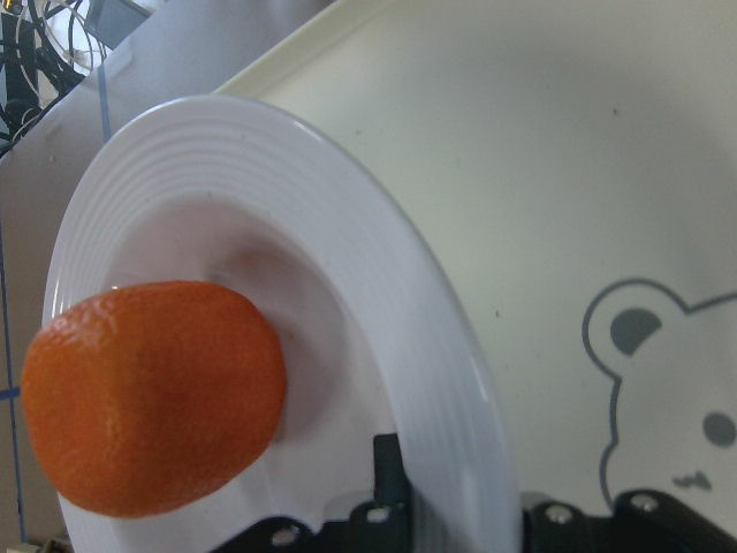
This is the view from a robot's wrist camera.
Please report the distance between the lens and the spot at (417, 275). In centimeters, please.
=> 11.6 cm
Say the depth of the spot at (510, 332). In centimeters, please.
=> 21.6 cm
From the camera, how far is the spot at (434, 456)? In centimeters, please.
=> 11.2 cm
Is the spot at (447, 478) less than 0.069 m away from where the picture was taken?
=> No
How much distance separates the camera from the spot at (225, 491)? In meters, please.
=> 0.216 m
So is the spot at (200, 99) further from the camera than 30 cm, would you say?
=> No
